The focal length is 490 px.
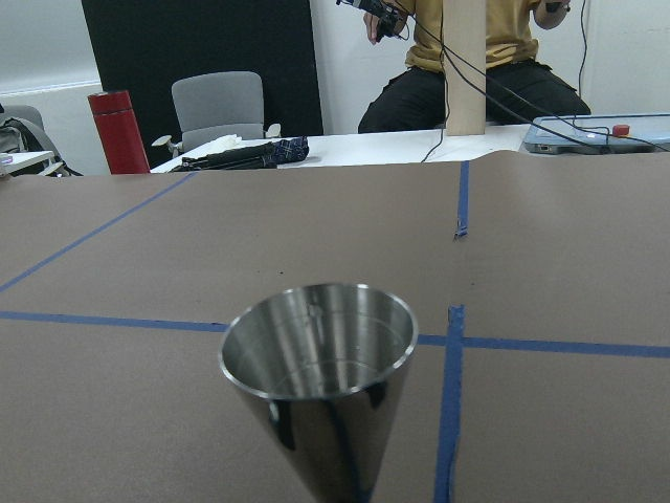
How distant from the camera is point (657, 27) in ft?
6.713

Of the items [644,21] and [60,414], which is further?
[644,21]

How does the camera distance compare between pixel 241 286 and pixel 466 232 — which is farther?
pixel 466 232

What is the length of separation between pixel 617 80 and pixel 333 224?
222.2cm

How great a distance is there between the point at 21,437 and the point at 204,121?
2.277 metres

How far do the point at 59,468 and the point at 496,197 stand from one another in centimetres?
44.3

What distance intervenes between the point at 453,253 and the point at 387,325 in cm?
28.8

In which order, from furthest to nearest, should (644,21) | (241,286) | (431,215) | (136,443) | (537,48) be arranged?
(644,21) → (537,48) → (431,215) → (241,286) → (136,443)

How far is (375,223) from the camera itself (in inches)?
19.11

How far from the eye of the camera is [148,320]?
0.365 m

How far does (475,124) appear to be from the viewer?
3.870 feet

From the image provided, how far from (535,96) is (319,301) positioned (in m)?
1.395

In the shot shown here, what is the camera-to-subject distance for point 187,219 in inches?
21.91

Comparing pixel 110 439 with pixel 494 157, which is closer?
pixel 110 439

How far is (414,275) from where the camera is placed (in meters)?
0.381

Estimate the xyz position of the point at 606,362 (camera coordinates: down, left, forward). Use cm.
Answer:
(5.9, -15.0, 26.8)

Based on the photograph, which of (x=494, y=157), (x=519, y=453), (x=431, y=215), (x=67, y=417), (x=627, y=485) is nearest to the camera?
(x=627, y=485)

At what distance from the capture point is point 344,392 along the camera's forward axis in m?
0.103

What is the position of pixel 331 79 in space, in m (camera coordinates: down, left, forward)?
(-0.874, 0.021, 2.433)

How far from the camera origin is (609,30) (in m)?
2.097

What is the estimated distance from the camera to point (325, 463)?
0.391ft

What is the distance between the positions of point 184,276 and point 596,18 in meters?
2.328

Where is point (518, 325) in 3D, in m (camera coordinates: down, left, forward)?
(0.045, -0.115, 0.307)
